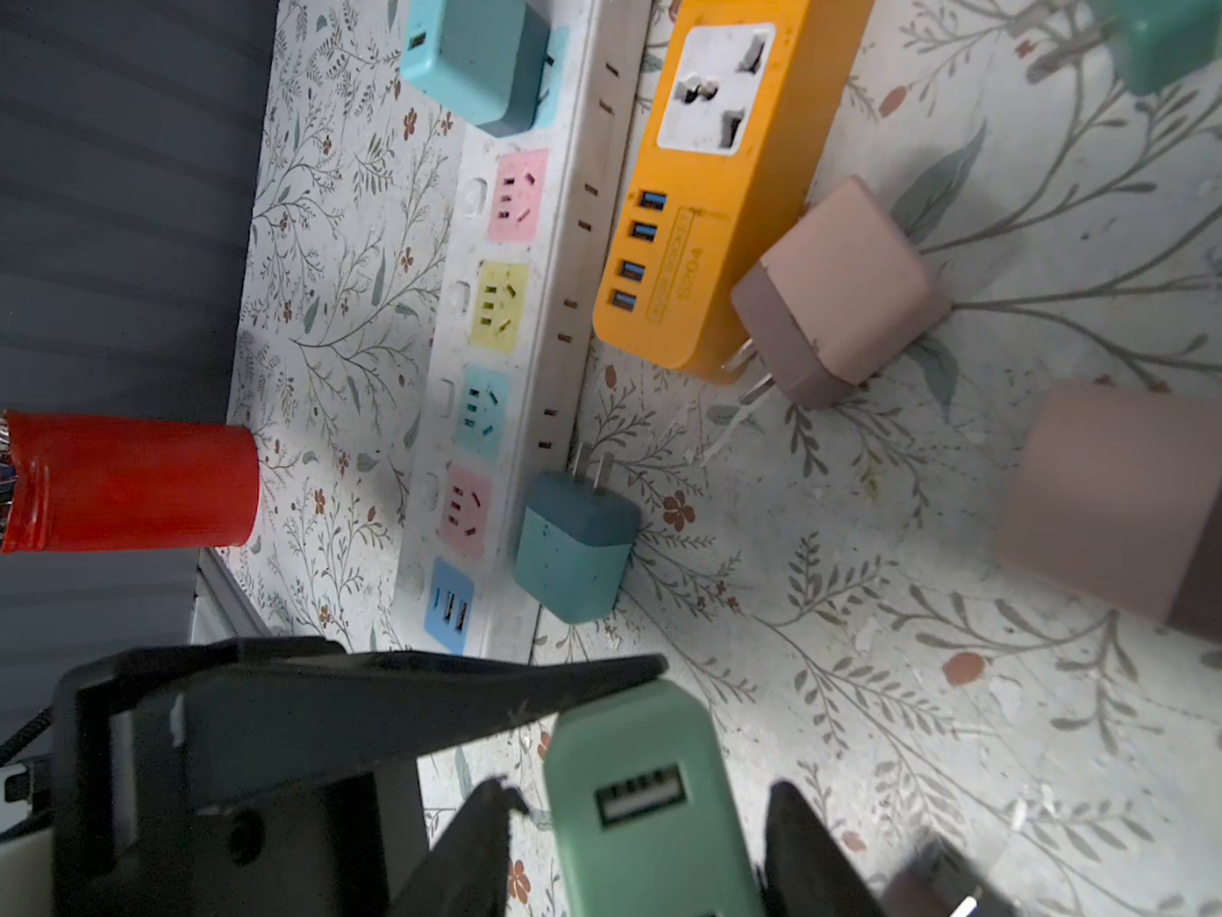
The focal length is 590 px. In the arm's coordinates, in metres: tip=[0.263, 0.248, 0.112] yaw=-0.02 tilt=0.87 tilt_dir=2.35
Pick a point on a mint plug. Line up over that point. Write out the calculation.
Mint plug: pixel (660, 875)
Going straight down, the gripper lands at: (643, 817)
Offset right in the image ≈ 0.012 m
Offset up in the image ≈ 0.000 m
Image right, in the arm's axes = (cos(yaw), sin(yaw)) = (cos(-0.02), sin(-0.02)) = (1.000, -0.020)
Image up, in the arm's axes = (-sin(yaw), cos(yaw)) = (0.020, 1.000)
Move = offset right * image right + offset up * image up = 0.012 * (1.000, -0.020) + 0.000 * (0.020, 1.000) = (0.012, 0.000) m
New position = tip + move = (0.263, 0.248) + (0.012, 0.000) = (0.275, 0.248) m
Length of the move = sqrt(0.012^2 + 0.000^2) = 0.012 m
Already lined up (within 0.02 m)? 0.012 < 0.02, so yes
